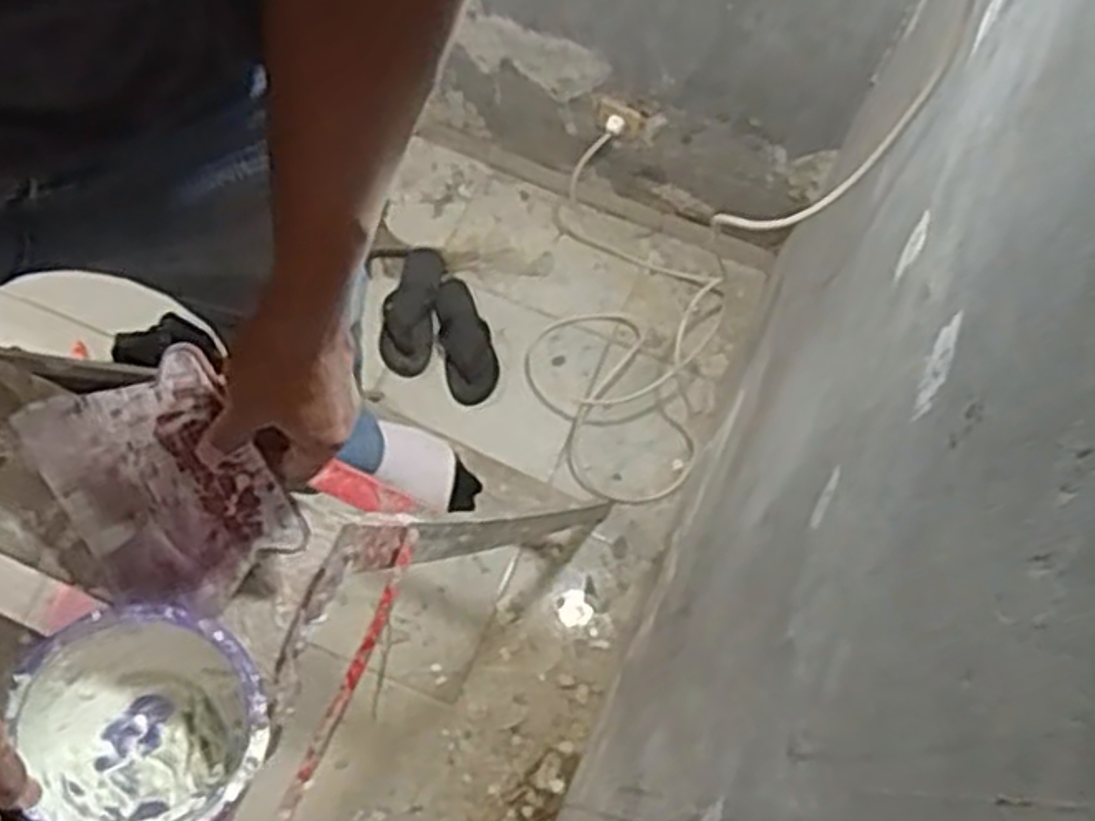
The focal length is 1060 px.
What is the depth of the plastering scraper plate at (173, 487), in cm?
62.9
